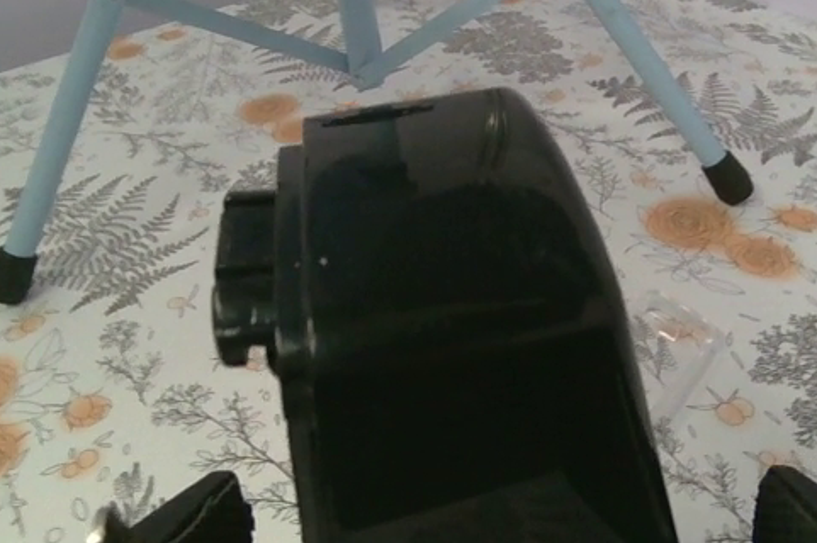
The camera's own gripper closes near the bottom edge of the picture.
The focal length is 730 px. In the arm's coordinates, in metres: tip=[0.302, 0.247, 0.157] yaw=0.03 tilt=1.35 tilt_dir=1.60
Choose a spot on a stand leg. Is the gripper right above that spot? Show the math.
Stand leg: pixel (12, 267)
Spot straight below the gripper: (508, 516)
Error right in the picture ≈ -0.238 m
Error up in the picture ≈ 0.209 m
Picture right, in the arm's axes = (cos(yaw), sin(yaw)) = (cos(0.03), sin(0.03)) = (1.000, 0.030)
Picture up, in the arm's axes = (-sin(yaw), cos(yaw)) = (-0.030, 1.000)
Move = error right × picture right + error up × picture up = -0.238 × (1.000, 0.030) + 0.209 × (-0.030, 1.000) = (-0.244, 0.202) m
New position = tip + move = (0.302, 0.247) + (-0.244, 0.202) = (0.058, 0.449) m
Length of the move = √((-0.244)² + 0.202²) = 0.317 m
Lined up (within 0.02 m)? 0.317 ≥ 0.02, so no
